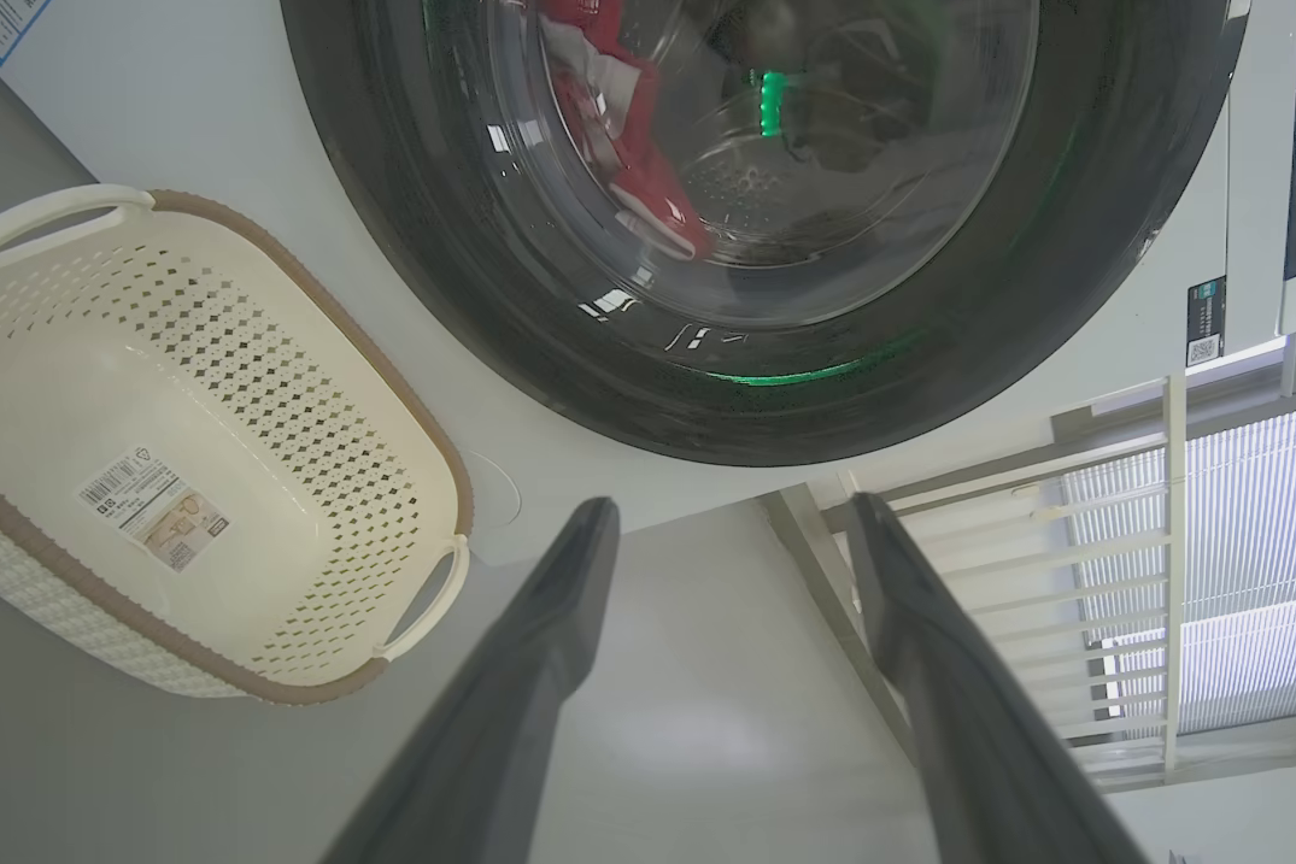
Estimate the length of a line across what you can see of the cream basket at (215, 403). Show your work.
Physical size ≈ 29.7 cm
Edges: (215, 204), (215, 695)
Size in the image = 695 - 204 = 491 px
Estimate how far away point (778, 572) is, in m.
1.523
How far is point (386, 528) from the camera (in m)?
0.481
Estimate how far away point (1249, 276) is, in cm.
38.3
